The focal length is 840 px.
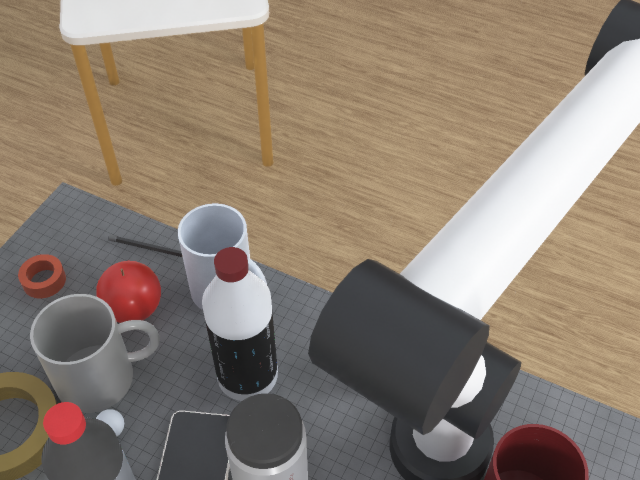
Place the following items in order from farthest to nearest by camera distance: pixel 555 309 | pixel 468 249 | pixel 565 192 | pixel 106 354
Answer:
pixel 555 309 > pixel 106 354 > pixel 565 192 > pixel 468 249

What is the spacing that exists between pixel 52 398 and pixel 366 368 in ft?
1.592

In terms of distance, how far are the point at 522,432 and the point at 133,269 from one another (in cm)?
43.9

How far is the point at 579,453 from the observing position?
0.741 metres

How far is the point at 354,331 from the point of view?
0.492 m

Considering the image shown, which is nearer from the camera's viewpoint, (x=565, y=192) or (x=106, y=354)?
(x=565, y=192)

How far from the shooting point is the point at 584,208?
80.17 inches

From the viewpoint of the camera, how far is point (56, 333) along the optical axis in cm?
87.5

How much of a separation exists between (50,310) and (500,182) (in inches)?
19.19

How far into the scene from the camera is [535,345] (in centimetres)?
179.6

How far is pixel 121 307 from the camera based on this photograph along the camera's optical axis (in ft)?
2.961

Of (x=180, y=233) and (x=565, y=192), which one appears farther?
(x=180, y=233)

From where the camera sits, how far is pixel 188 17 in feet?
5.800

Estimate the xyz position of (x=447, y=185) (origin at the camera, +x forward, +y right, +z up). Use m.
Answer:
(2.086, 0.316, 0.135)

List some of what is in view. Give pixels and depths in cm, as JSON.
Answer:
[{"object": "bottle", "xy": [240, 327], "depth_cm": 77.6}, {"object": "jar", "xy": [266, 440], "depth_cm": 69.4}]

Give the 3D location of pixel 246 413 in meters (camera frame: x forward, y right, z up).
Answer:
(0.709, -0.062, -0.146)

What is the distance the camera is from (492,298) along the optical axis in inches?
21.35

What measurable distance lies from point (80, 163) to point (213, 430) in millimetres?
1434
